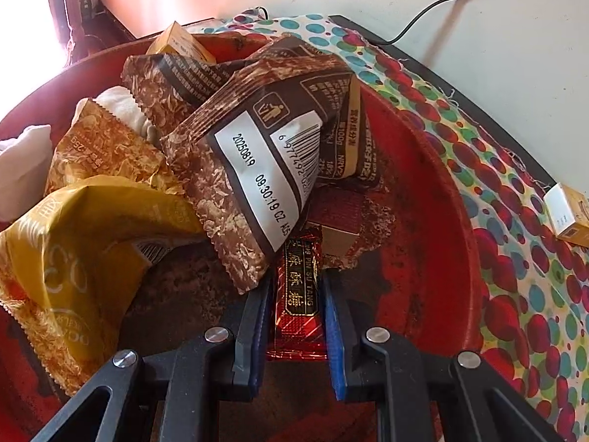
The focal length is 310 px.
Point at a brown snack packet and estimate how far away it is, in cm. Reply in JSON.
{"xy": [243, 157], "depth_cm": 10.3}
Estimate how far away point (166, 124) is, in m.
0.12
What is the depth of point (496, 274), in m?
0.18
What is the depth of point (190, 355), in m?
0.06
